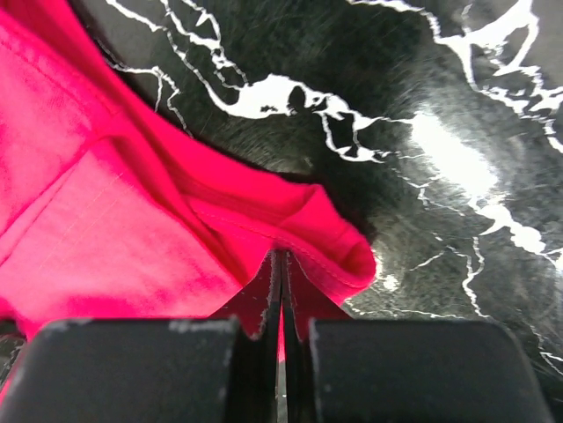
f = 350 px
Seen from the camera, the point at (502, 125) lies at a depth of 4.6 in.
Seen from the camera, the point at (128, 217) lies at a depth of 6.1 in.
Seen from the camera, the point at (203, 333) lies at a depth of 1.3 in.
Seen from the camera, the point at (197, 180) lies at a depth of 5.9 in.
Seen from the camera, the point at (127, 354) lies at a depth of 1.3 in.
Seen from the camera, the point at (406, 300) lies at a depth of 6.1 in.
